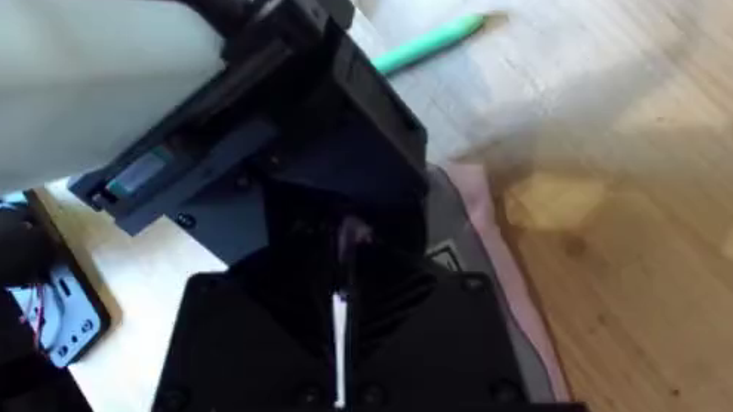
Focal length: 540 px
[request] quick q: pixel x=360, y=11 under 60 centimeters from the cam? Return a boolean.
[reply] True
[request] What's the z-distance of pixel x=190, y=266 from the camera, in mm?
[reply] About 368 millimeters
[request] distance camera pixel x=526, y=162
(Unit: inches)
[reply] About 11.1 inches
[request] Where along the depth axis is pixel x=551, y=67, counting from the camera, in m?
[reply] About 0.275 meters
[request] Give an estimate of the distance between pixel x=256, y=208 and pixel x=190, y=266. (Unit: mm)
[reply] About 222 millimeters
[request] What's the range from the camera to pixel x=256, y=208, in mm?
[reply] About 167 millimeters
